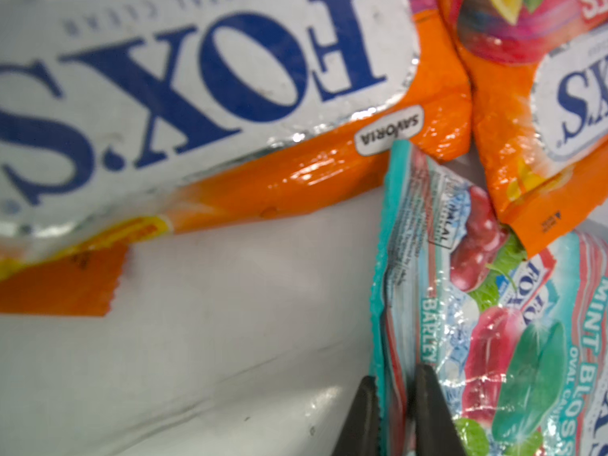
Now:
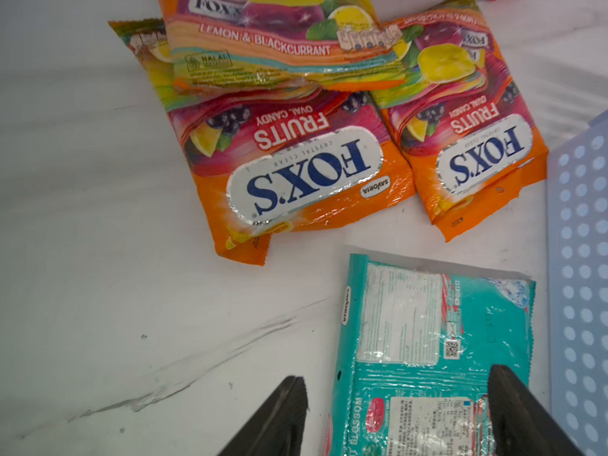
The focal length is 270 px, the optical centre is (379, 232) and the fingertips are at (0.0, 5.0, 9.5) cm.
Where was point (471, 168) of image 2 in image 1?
[592, 105]
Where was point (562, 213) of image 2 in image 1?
out of view
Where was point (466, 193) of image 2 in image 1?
[570, 159]
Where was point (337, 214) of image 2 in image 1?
[298, 191]
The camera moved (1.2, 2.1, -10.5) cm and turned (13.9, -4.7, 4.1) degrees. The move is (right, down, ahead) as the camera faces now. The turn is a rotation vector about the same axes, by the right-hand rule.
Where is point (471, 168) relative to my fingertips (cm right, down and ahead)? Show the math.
In image 1: (592, 105)
Lens distortion: small
With the camera's turn undone = (592, 105) rotated by (-13.9, 4.7, -4.1) degrees = (602, 158)
Parallax in x = 602 - 471 = 131 px
Pixels from centre = 602 - 379 = 223 px
Depth = (focal length * move right - pixels from centre * move ahead) / parallax = (270 * 1.2 - 223 * (-10.5)) / 131 = (324 - (-2341.5)) / 131 = 2665.5 / 131 = 20.3 cm
Right of the camera ~ 6.9 cm
Down from the camera ~ -4.5 cm
From the fingertips = (right, down, depth) - fingertips = (6.9, -4.5, 20.3) - (0.0, 5.0, 9.5) = (6.9, -9.5, 10.8) cm
Between the fingers? no
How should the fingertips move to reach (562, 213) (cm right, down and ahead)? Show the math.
In image 1: out of view, so can't triangulate
Estimated depth ~ 22.6 cm
Right of the camera = (x - centre x) * depth / focal length = (562 - 379) * 22.6 / 270 = 15.3 cm
Down from the camera = (y - centre y) * depth / focal length = (213 - 232) * 22.6 / 270 = -1.6 cm
From the fingertips = (right, down, depth) - fingertips = (15.3, -1.6, 22.6) - (0.0, 5.0, 9.5) = (15.3, -6.6, 13.1) cm
Between the fingers? no
